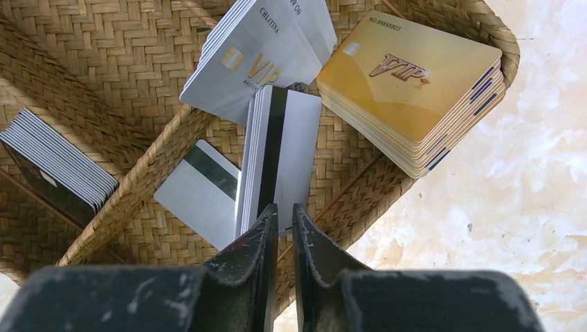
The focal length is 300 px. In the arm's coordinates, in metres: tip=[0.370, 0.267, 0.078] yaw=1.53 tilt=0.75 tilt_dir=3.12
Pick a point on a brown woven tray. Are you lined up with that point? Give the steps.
Brown woven tray: at (98, 63)
Spot straight below the gripper: (287, 196)
Error right in the image ≈ -0.122 m
Error up in the image ≈ 0.082 m
Image right, in the arm's axes = (cos(yaw), sin(yaw)) = (cos(1.53), sin(1.53)) = (0.041, 0.999)
Image up, in the arm's axes = (-sin(yaw), cos(yaw)) = (-0.999, 0.041)
Move = error right × image right + error up × image up = -0.122 × (0.041, 0.999) + 0.082 × (-0.999, 0.041) = (-0.087, -0.119) m
New position = tip + move = (0.370, 0.267) + (-0.087, -0.119) = (0.283, 0.148) m
Distance to move = √((-0.087)² + (-0.119)²) = 0.147 m
Lined up (within 0.02 m)? 0.147 ≥ 0.02, so no
